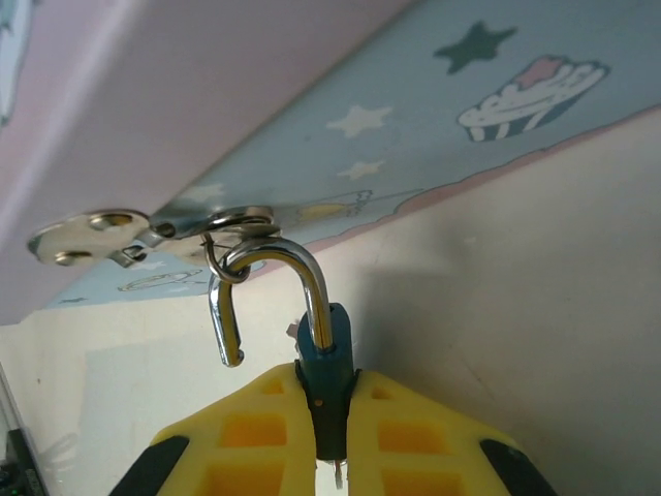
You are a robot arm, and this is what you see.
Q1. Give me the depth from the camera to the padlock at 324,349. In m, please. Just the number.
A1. 0.082

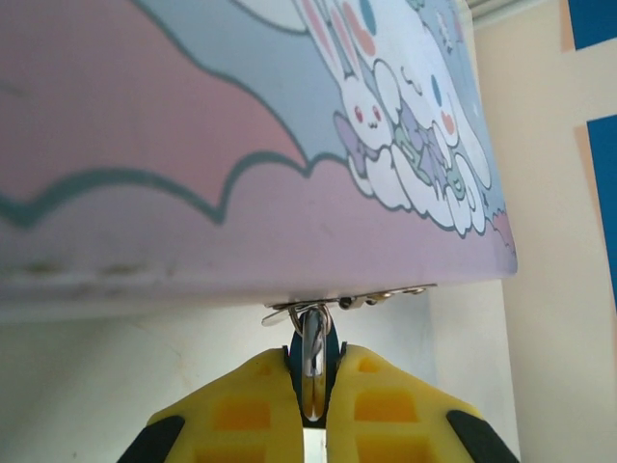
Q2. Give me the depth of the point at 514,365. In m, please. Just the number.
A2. 0.548

